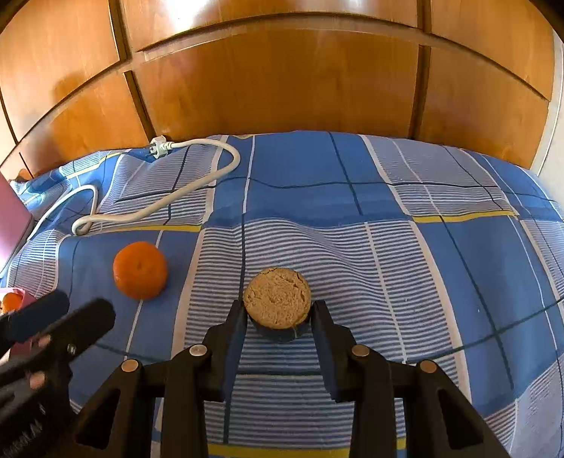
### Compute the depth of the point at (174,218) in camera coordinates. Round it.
0.19 m from the camera.

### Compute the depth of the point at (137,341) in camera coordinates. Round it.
0.12 m from the camera.

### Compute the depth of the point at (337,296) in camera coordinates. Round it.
0.13 m from the camera.

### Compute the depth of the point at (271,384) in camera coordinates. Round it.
0.10 m from the camera.

